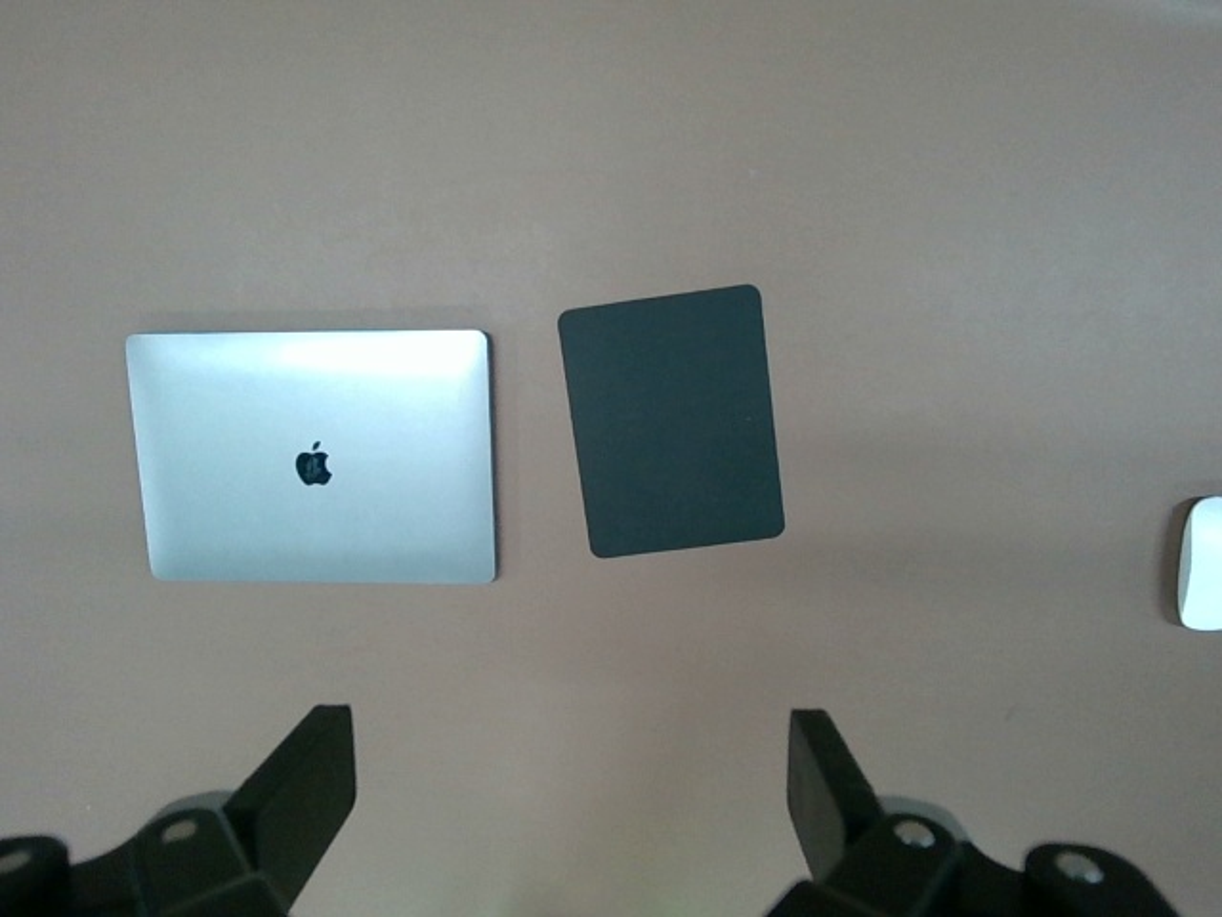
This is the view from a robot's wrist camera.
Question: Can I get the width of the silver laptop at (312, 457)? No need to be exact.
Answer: Around 21 centimeters.

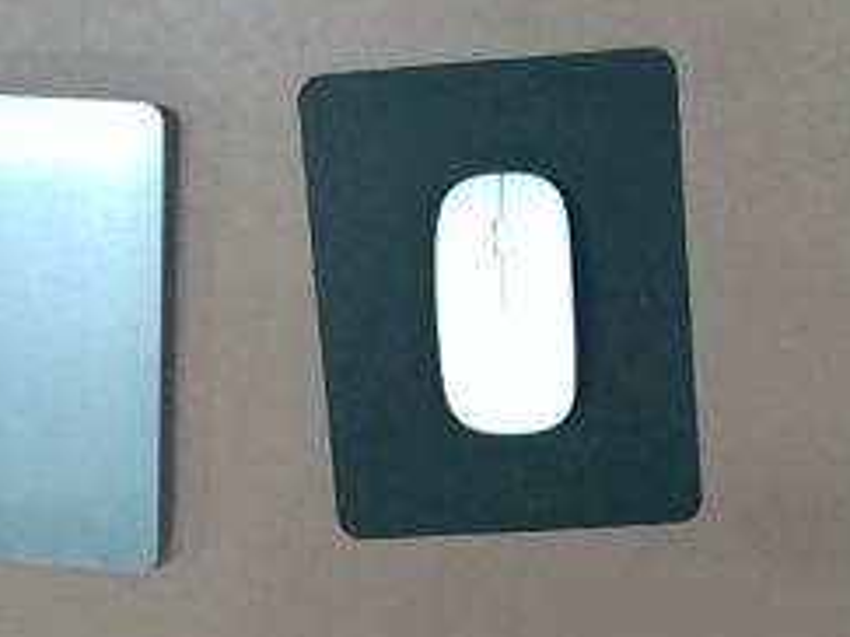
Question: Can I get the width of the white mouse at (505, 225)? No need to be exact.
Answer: Around 6 centimeters.

